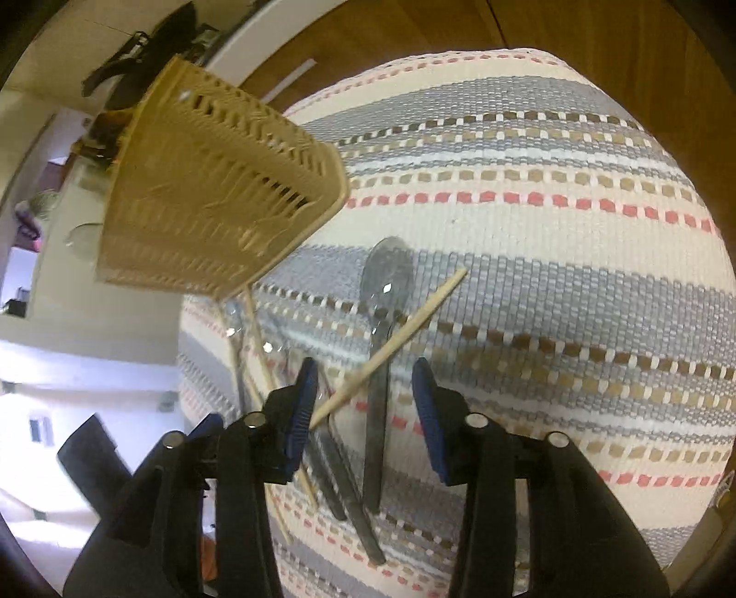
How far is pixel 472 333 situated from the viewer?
130 mm

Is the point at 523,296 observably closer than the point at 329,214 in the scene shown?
Yes

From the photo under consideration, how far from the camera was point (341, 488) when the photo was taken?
16.1 cm

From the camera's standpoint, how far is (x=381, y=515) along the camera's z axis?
14.2cm

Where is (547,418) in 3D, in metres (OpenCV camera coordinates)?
(0.083, 0.055, 0.102)

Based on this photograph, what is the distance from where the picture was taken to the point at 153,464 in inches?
2.08

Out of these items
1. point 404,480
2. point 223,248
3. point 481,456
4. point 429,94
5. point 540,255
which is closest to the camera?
point 481,456

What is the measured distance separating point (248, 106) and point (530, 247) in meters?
0.17

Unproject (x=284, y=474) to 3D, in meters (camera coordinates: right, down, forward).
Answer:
(-0.024, 0.050, 0.067)

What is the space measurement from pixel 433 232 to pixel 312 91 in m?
0.29

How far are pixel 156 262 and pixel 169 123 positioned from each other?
0.12 meters

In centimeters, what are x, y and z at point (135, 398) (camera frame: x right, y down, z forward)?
(-93.9, 40.4, 80.6)

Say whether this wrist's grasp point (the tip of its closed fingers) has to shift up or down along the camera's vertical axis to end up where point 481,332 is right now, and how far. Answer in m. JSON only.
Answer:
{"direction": "up", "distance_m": 0.020}

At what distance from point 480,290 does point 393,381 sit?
0.07 m

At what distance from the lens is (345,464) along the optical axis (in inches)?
6.41

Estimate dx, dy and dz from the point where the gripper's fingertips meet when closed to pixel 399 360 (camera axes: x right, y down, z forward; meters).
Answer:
(0.017, -0.003, 0.022)

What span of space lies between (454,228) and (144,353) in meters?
0.85

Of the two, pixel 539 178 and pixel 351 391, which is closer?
pixel 539 178

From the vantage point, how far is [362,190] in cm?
18.3

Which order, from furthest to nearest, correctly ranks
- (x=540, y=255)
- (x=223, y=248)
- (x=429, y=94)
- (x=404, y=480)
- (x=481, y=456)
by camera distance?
1. (x=223, y=248)
2. (x=429, y=94)
3. (x=404, y=480)
4. (x=540, y=255)
5. (x=481, y=456)

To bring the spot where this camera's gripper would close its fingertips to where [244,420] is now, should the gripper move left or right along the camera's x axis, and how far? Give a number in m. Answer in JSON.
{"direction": "left", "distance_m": 0.039}

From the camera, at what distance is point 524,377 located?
0.11m

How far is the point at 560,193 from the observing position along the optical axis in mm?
109

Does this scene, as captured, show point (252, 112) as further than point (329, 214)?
No

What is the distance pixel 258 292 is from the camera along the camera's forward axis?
239 mm

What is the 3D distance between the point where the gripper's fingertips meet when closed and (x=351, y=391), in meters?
0.04

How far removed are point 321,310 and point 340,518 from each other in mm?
153
